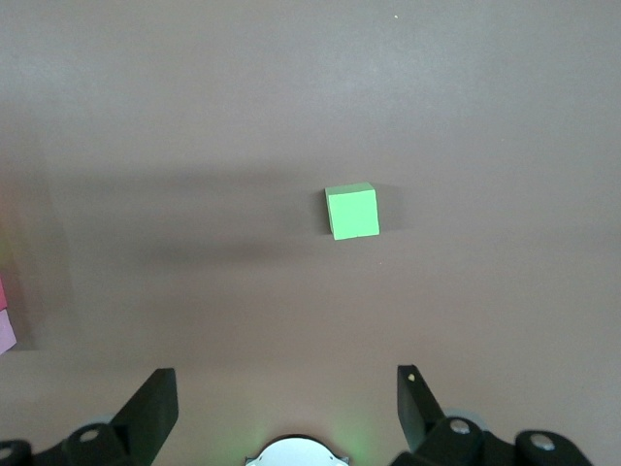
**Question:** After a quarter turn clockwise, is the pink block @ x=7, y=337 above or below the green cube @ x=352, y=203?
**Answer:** above

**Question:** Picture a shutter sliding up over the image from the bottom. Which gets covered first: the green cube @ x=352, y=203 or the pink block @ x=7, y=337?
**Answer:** the pink block

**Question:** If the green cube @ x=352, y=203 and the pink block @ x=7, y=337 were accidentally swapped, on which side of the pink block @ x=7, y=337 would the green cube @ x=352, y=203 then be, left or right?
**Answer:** left

